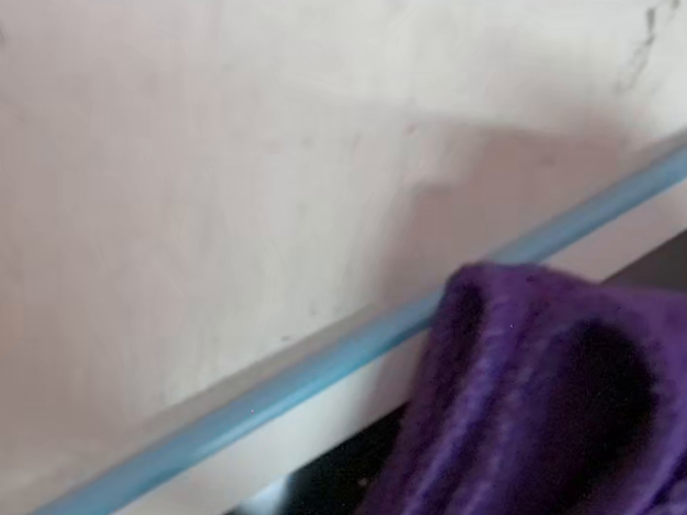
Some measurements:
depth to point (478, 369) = 9.2 cm
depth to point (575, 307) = 9.4 cm
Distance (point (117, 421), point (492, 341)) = 4.9 cm
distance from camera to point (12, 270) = 7.1 cm
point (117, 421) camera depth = 8.0 cm
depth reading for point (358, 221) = 9.7 cm
